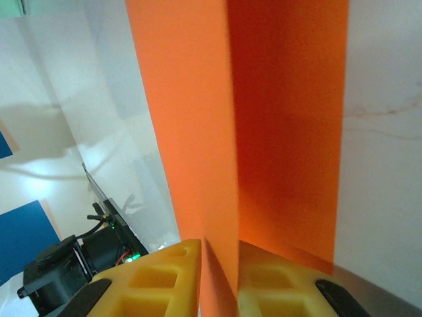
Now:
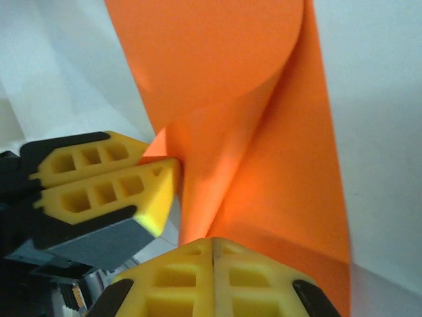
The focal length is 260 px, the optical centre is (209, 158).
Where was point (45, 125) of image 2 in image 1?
[92, 144]
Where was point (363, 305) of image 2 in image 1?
out of view
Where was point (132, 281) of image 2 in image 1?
on the gripper
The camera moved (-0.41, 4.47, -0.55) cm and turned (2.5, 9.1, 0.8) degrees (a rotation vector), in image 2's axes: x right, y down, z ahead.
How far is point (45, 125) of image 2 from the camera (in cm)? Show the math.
Same point in image 1: (92, 144)
Lens distortion: small
Corrected for the turn = (92, 144) rotated by (-2.5, -9.1, -0.8) degrees = (38, 157)
Shift in y = 157 - 125 = 32 px
Pixels from centre = 157 - 158 = -1 px
Depth = (focal length · move down - pixels from centre · move ahead) / shift = (260 · 4.47 - (-1) · (-0.55)) / 32 = (1162.2 - 0.55) / 32 = 1161.65 / 32 = 36.3 cm
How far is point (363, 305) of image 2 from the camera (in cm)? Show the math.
Same point in image 1: out of view, so can't triangulate
Estimated depth ≈ 9.0 cm
